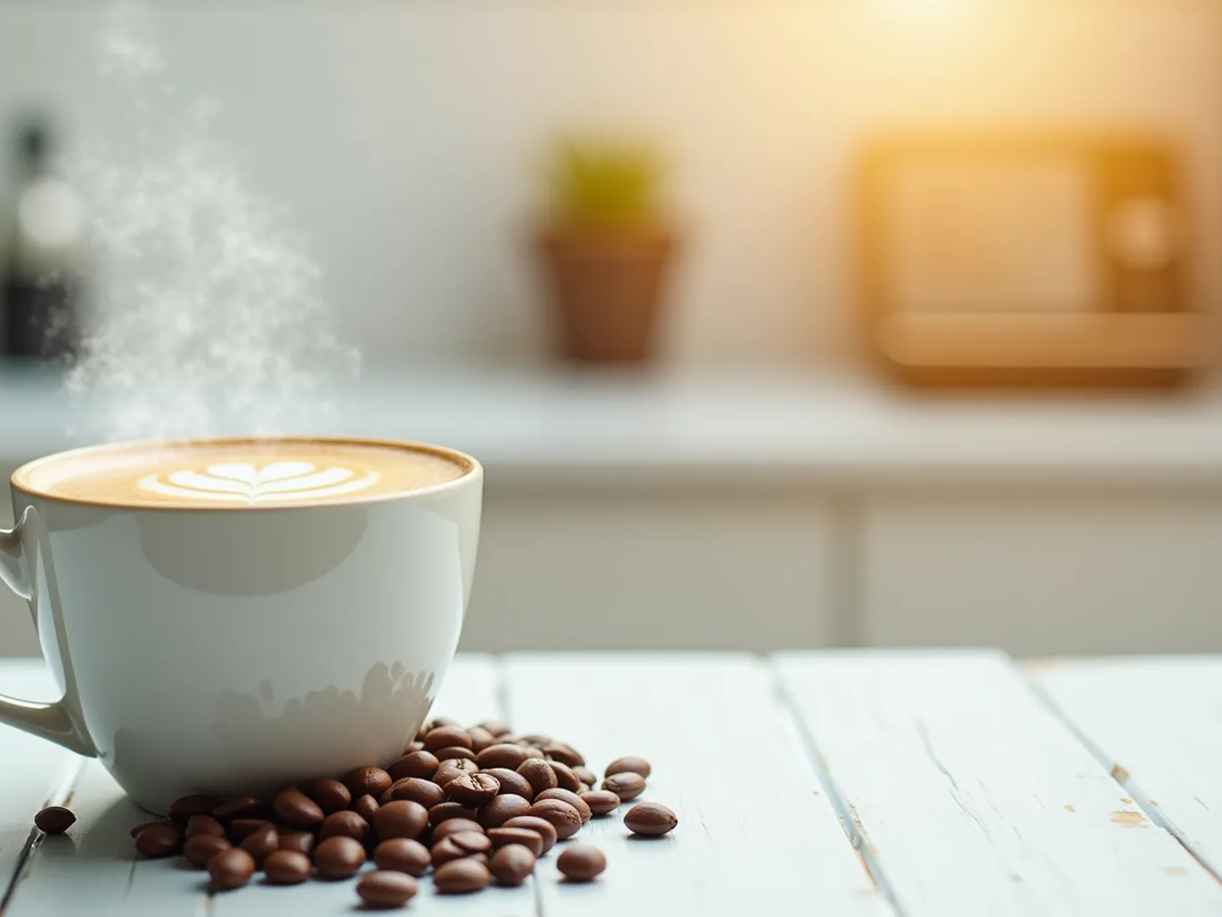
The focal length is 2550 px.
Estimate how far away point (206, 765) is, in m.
0.50
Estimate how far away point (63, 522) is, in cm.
48.7
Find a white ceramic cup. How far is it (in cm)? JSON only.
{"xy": [221, 626], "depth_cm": 48.5}
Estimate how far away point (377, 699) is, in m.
0.50
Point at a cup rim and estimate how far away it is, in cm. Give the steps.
Location: (256, 439)
Edges: (12, 475), (482, 469)
Size in the image = sqrt((482 - 12)^2 + (475 - 469)^2) = 470 px
Physical size: about 9.3 cm
Distance = focal length * physical size / size in the image = 2550 * 9.3 / 470 = 50.5 cm
